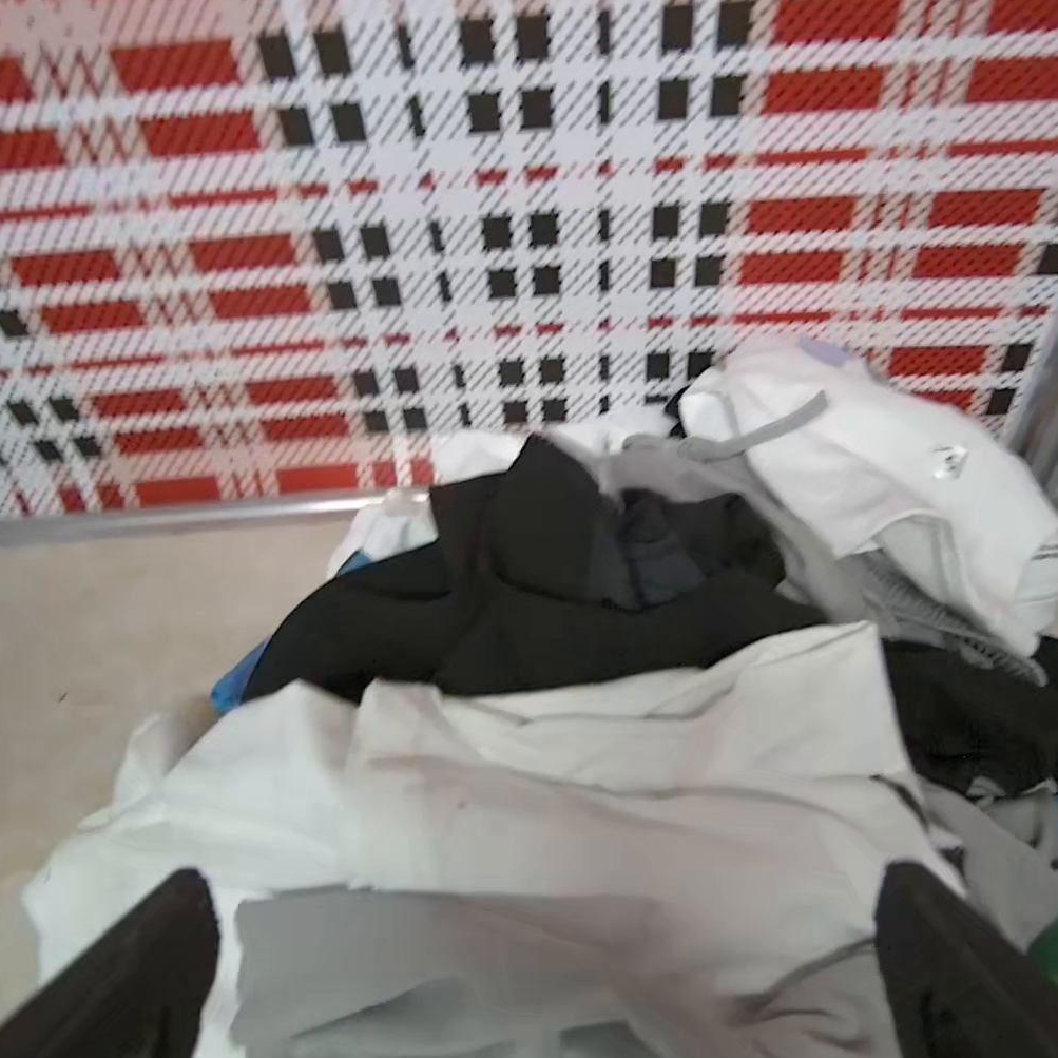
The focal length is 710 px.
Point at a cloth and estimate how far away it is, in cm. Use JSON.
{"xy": [517, 606], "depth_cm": 27.7}
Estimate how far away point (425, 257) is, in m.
0.470
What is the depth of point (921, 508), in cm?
33.8
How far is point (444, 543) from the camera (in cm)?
30.4
